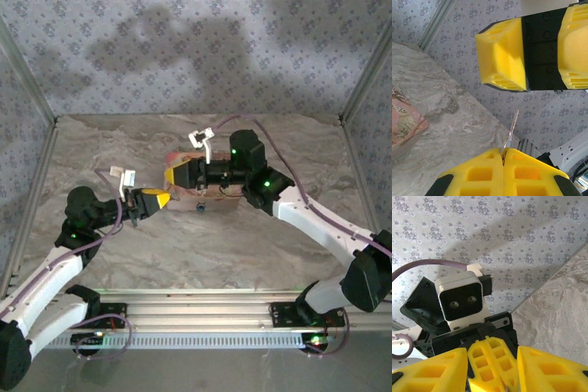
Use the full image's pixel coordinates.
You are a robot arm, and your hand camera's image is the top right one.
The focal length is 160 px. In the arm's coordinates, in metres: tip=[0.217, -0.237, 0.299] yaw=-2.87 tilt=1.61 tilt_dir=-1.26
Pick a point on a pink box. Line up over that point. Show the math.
Pink box: at (393, 118)
Spot straight below the gripper: (503, 158)
Gap right in the image: about -0.118 m
Gap up in the image: about 0.188 m
Image right, in the arm's axes = (cos(yaw), sin(yaw)) = (cos(-2.87), sin(-2.87)) = (-0.963, -0.268)
Image up, in the arm's axes = (-sin(yaw), cos(yaw)) = (0.268, -0.963)
Move = gap right * image right + gap up * image up = -0.118 * (-0.963, -0.268) + 0.188 * (0.268, -0.963) = (0.164, -0.149) m
Target = tip + move = (0.217, -0.237) + (0.164, -0.149) = (0.381, -0.386) m
Length of the move = sqrt(0.164^2 + (-0.149)^2) = 0.222 m
Lined up before moving (within 0.02 m)? 0.222 >= 0.02, so no
